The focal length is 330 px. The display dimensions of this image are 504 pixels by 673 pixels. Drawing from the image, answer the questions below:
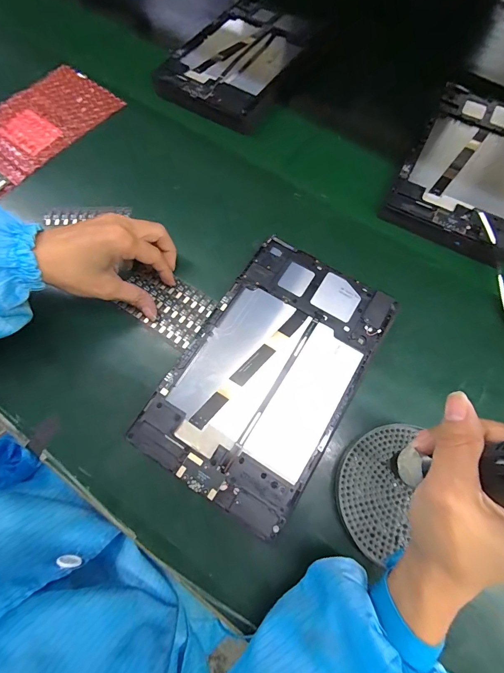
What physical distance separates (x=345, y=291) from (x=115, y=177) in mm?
321

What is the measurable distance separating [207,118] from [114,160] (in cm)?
13.4

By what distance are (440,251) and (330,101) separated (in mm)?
867

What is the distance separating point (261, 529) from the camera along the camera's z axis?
10.31 inches

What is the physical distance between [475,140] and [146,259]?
1.439 feet

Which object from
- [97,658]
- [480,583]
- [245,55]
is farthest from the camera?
[245,55]

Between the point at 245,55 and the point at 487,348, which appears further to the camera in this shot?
the point at 245,55

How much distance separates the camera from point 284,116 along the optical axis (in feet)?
1.555

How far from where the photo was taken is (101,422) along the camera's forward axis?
321 millimetres

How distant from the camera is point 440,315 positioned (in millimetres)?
344

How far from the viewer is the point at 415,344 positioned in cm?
33.5

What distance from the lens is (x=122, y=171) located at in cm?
41.9

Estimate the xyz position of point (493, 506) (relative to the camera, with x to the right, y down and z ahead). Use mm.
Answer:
(123, 86, 160)

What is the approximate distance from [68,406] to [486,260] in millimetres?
462

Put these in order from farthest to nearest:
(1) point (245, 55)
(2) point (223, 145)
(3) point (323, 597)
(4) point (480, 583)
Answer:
(1) point (245, 55) → (2) point (223, 145) → (3) point (323, 597) → (4) point (480, 583)

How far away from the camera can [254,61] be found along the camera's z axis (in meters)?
0.468

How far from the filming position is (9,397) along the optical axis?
33.0 cm

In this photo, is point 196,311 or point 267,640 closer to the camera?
point 267,640

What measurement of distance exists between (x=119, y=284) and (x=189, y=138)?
9.64 inches

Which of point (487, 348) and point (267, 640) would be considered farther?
point (487, 348)

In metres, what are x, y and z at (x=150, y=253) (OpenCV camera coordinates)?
(-0.093, -0.078, 0.308)

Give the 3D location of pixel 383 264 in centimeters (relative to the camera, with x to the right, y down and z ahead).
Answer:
(15.2, -8.3, 36.5)

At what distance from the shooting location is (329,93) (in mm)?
942
